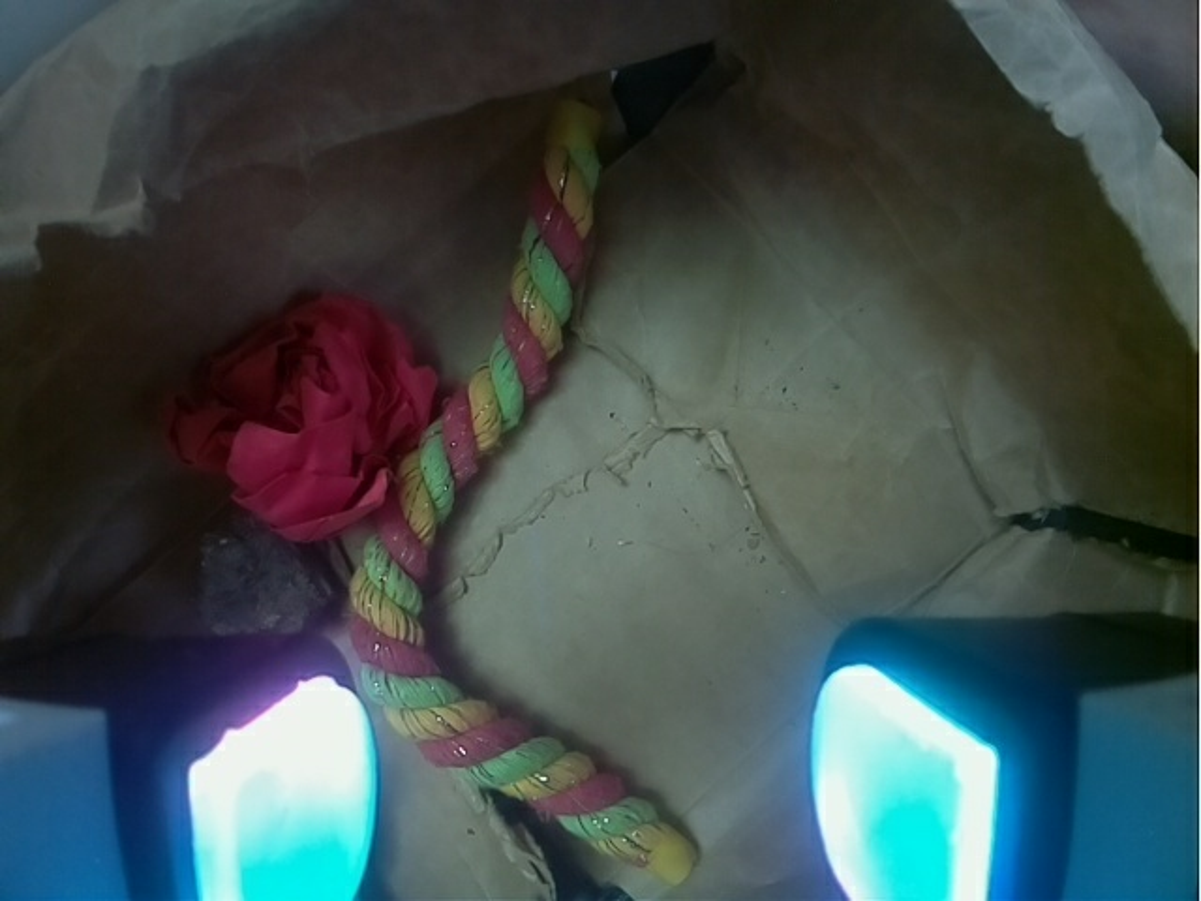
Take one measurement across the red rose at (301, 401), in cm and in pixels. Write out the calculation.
Actual span: about 4.9 cm
Edge pixels: (231, 346), (393, 473)
Span in pixels = sqrt((393 - 231)^2 + (473 - 346)^2) = 206 px
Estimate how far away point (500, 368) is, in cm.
15.5
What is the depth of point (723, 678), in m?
0.16
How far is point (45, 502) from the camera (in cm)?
13.7
